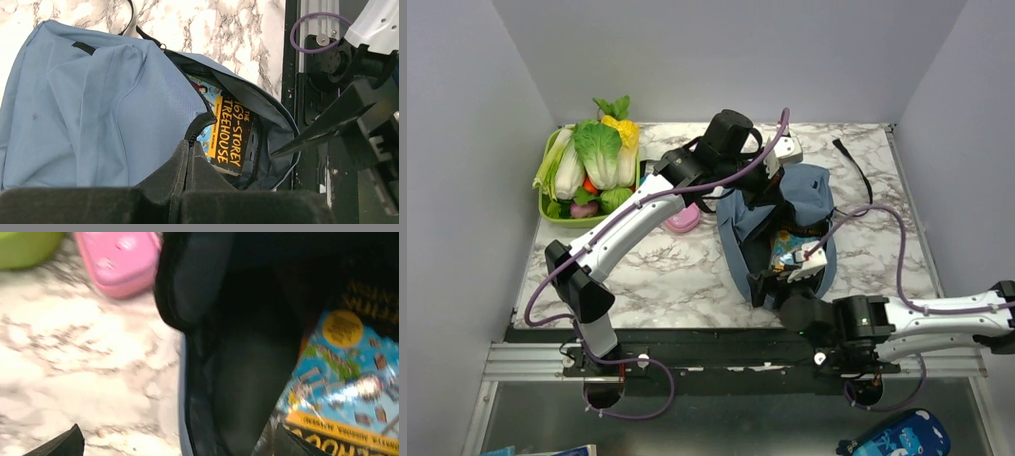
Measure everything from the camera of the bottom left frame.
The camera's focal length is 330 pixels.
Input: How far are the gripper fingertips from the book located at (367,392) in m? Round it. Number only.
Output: 0.19
